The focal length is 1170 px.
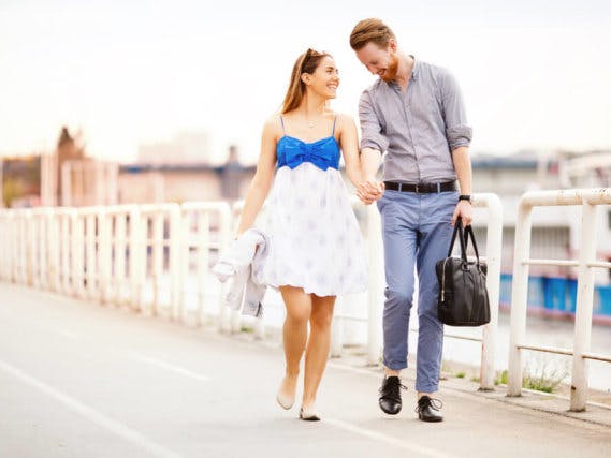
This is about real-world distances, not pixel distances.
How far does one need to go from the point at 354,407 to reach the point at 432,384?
77 centimetres

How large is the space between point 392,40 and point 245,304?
1670mm

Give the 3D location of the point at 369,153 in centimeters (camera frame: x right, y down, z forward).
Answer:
(35, -40, 628)

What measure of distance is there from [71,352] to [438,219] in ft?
15.8

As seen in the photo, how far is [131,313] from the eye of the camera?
15.3 metres

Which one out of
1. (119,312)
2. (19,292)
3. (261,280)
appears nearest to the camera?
(261,280)

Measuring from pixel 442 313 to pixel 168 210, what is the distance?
27.5ft

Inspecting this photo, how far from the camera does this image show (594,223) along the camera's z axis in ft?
23.3

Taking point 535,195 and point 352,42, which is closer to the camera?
point 352,42

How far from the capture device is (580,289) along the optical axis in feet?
23.1

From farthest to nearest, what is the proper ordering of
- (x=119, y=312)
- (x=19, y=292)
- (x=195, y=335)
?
1. (x=19, y=292)
2. (x=119, y=312)
3. (x=195, y=335)

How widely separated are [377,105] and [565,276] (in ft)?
162

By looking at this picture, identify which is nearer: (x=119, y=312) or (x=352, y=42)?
(x=352, y=42)

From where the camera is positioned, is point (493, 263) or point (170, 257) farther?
point (170, 257)

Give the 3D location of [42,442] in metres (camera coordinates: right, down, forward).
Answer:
(-1.31, 1.06, 5.82)

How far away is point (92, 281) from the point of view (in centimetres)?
1794

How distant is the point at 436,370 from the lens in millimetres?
6525

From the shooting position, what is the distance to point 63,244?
66.6 ft

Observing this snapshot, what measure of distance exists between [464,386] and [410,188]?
231 cm

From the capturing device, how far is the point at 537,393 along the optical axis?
7.79m

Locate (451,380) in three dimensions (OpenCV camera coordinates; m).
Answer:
(1.08, 1.12, 8.62)

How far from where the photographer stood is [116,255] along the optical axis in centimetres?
1645

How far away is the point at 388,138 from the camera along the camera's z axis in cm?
655
